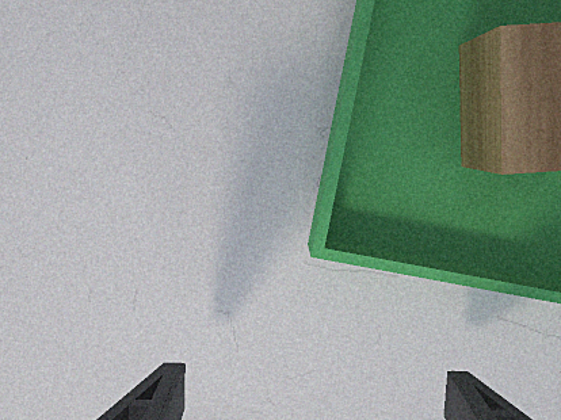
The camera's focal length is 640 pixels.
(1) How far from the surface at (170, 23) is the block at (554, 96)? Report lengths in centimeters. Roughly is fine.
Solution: 10 cm
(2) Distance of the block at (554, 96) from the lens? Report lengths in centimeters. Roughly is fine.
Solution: 14 cm
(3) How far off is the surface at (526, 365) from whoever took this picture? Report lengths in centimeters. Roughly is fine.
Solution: 18 cm
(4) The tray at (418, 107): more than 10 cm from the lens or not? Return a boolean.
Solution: true
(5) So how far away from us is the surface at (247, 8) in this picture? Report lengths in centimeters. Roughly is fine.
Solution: 17 cm
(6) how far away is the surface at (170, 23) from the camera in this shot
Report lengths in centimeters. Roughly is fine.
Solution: 17 cm
